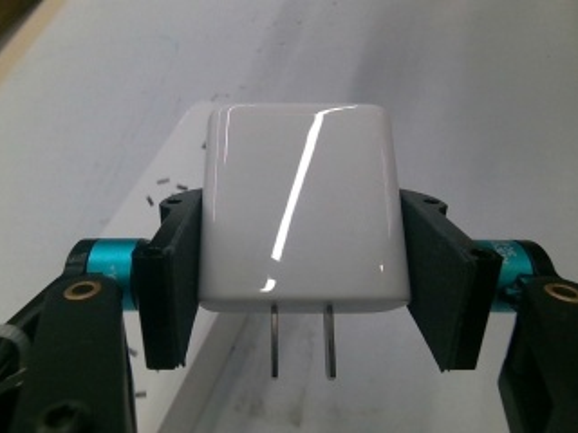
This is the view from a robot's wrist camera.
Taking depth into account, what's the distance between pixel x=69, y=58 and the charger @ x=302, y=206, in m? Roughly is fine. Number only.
0.45
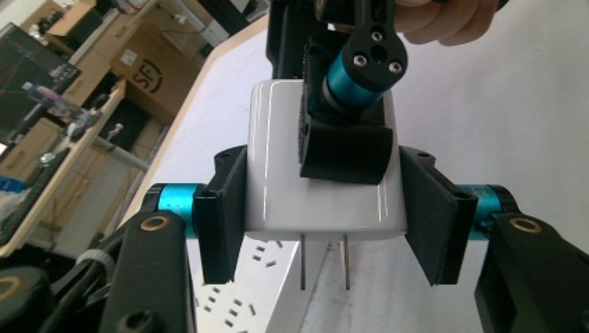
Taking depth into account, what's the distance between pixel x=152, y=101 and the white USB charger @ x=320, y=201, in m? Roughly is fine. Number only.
2.48
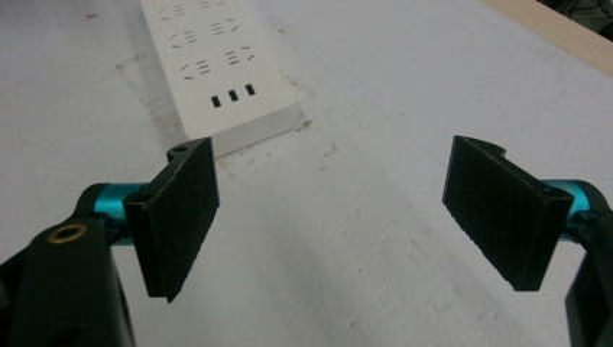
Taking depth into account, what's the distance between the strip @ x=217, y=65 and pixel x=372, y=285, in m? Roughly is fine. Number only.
0.20
